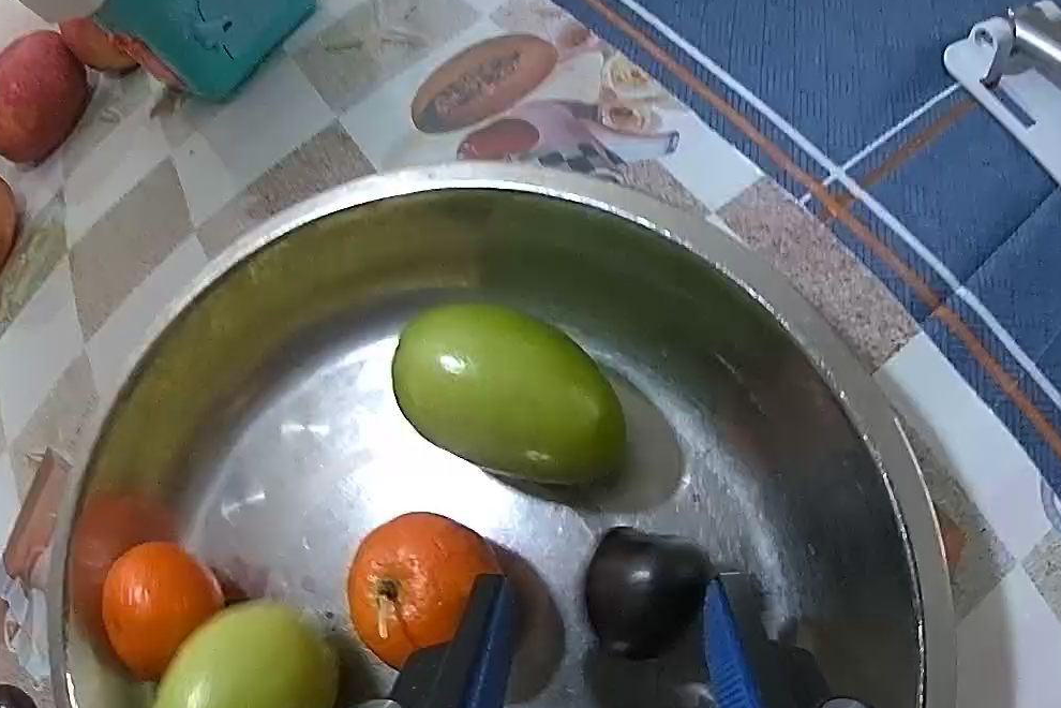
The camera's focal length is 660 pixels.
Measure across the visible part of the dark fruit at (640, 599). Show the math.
Actual span ~ 2.7 cm
Edges: (622, 655), (662, 535)
Apparent span = sqrt((662 - 622)**2 + (655 - 535)**2) = 126 px
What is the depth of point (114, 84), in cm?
24.7
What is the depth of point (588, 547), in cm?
15.3
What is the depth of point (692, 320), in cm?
14.4
